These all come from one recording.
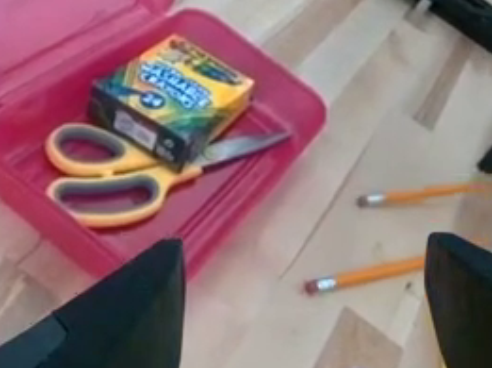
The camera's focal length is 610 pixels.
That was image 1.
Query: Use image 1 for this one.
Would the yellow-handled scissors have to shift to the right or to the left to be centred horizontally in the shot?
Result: right
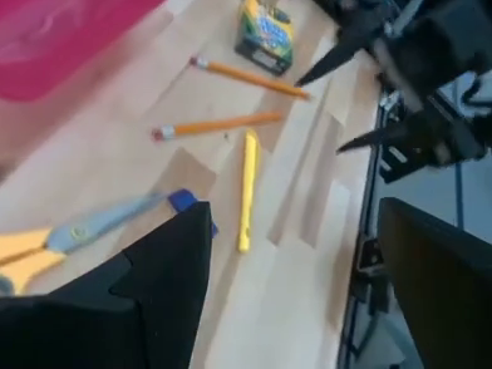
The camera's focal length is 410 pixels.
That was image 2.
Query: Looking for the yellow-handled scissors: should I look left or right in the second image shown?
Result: left
